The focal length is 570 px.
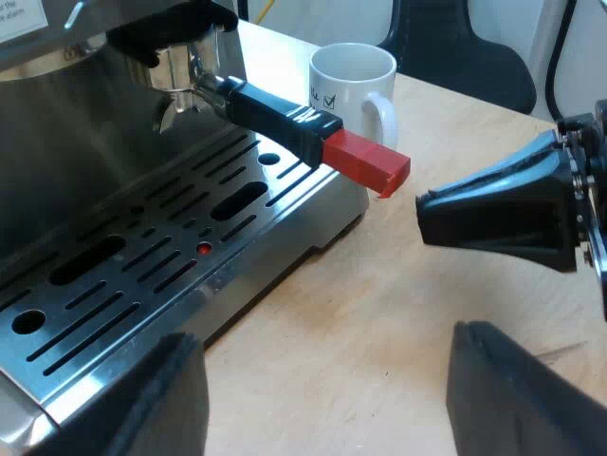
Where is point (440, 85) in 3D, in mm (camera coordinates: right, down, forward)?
(248, -302, 1108)

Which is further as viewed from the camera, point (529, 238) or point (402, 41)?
point (402, 41)

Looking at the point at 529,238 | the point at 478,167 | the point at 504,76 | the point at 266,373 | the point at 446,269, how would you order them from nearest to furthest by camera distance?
the point at 529,238 < the point at 266,373 < the point at 446,269 < the point at 478,167 < the point at 504,76

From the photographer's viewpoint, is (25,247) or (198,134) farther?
(198,134)

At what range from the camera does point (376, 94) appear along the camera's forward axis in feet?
1.68

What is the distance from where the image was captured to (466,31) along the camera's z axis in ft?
3.90

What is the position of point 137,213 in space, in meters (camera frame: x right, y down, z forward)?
(-0.131, -0.022, 0.435)

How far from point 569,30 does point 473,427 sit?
4.662ft

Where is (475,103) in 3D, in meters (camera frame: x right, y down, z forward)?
(0.191, -0.162, 0.673)

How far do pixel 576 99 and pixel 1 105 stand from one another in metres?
1.33

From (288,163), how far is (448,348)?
193 millimetres

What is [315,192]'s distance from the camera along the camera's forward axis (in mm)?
446

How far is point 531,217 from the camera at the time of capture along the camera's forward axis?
10.05 inches

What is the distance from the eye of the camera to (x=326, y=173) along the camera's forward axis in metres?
0.46

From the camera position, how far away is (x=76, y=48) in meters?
0.26

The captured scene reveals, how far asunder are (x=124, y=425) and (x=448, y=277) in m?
0.40

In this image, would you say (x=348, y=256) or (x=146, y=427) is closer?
(x=146, y=427)

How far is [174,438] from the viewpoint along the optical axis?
3.82 inches

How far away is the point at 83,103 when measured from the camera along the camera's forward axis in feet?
1.26

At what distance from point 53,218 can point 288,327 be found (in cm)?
18.1

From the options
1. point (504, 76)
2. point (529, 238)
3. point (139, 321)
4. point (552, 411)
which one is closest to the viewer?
point (552, 411)

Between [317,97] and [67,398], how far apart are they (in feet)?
1.11

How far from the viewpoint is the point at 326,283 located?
1.489 ft
